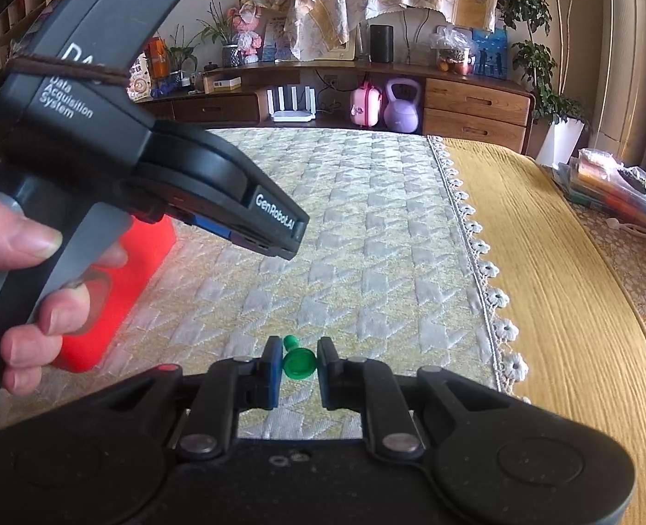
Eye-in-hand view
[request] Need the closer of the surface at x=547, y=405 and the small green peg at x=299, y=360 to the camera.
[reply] the small green peg at x=299, y=360
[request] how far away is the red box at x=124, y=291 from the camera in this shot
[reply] 24.2 centimeters
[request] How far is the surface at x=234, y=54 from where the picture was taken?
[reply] 160.8 centimeters
